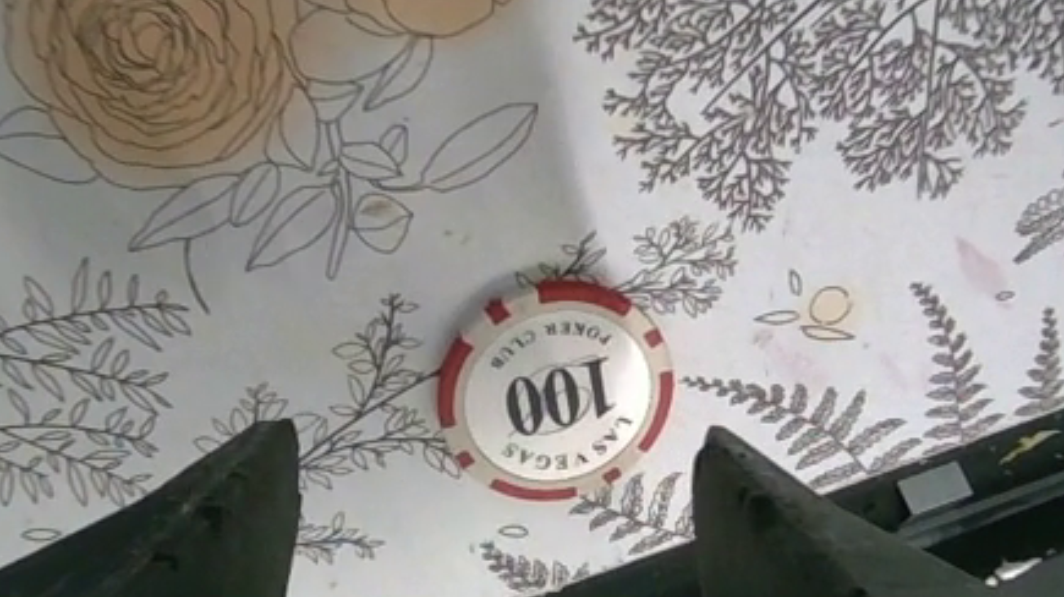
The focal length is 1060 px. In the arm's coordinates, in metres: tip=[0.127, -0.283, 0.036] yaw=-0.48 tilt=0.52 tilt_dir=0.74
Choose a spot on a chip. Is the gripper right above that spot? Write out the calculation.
Chip: pixel (554, 404)
Spot straight below the gripper: (458, 364)
Gap right in the image ≈ 0.016 m
Gap up in the image ≈ -0.009 m
Image right, in the arm's axes = (cos(yaw), sin(yaw)) = (cos(-0.48), sin(-0.48)) = (0.887, -0.462)
Image up, in the arm's axes = (-sin(yaw), cos(yaw)) = (0.462, 0.887)
Move = gap right · image right + gap up · image up = 0.016 · (0.887, -0.462) + (-0.009) · (0.462, 0.887) = (0.010, -0.015) m
Goal = tip + move = (0.127, -0.283) + (0.010, -0.015) = (0.137, -0.298) m
Length of the move = √(0.010² + (-0.015)²) = 0.018 m
Lined up (within 0.02 m)? 0.018 < 0.02, so yes
